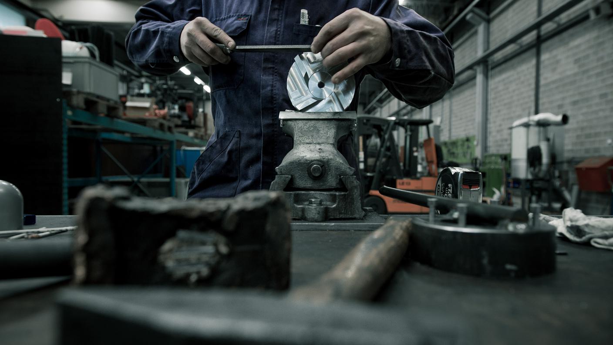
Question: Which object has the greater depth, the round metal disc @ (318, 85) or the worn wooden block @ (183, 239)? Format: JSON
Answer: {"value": "round metal disc"}

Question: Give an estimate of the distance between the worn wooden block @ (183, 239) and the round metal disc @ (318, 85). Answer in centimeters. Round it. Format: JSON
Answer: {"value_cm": 44}

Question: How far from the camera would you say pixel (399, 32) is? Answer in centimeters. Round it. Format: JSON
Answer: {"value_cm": 61}

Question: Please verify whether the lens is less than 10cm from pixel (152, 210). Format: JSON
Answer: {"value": false}

